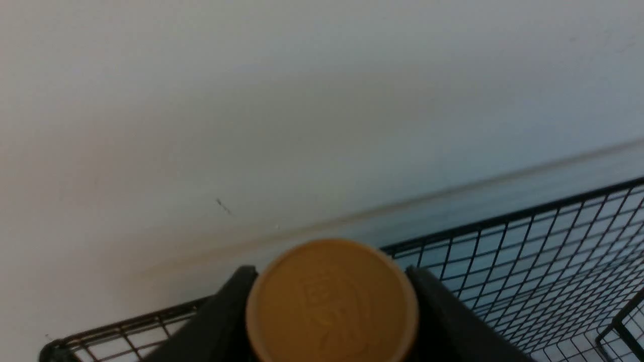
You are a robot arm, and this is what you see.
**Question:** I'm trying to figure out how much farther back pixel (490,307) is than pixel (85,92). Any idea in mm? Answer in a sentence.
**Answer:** Along the optical axis, pixel (490,307) is offset behind pixel (85,92) by 193 mm.

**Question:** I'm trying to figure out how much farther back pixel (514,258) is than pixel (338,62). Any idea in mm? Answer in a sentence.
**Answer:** Along the optical axis, pixel (514,258) is offset behind pixel (338,62) by 143 mm.

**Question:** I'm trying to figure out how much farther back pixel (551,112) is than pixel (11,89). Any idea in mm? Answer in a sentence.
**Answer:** Along the optical axis, pixel (551,112) is offset behind pixel (11,89) by 101 mm.

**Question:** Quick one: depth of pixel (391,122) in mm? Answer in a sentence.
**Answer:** Measured from the camera, pixel (391,122) is 205 mm away.

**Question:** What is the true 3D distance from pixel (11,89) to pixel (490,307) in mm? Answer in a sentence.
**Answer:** Taking depth into account, pixel (11,89) and pixel (490,307) are 322 mm apart.

